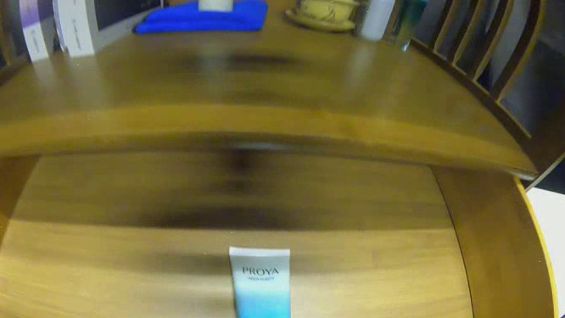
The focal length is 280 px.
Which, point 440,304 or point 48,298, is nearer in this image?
point 48,298

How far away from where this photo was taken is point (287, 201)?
23.5cm

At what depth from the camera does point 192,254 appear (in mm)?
187

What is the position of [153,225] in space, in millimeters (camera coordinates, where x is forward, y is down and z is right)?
(196, 57, -102)

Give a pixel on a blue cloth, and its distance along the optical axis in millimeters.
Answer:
[169,20], 243 millimeters

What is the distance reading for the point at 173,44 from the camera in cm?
22.0

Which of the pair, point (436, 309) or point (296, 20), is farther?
point (296, 20)

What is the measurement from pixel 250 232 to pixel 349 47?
0.24 m

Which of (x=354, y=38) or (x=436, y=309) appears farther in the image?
(x=354, y=38)

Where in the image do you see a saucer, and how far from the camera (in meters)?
(319, 24), 0.286 meters

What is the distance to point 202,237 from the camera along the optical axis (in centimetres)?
19.8

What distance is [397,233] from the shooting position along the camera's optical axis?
0.23 m

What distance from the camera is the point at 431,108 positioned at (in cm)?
19.9

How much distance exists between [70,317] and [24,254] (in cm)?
8.4

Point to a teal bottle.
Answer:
[411,9]

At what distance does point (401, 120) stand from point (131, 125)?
15.9 cm

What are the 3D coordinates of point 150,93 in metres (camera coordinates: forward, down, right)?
(0.153, -0.050, -0.078)

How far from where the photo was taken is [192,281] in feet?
0.57

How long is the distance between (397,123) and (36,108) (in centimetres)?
24.5

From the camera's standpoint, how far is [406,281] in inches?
7.99
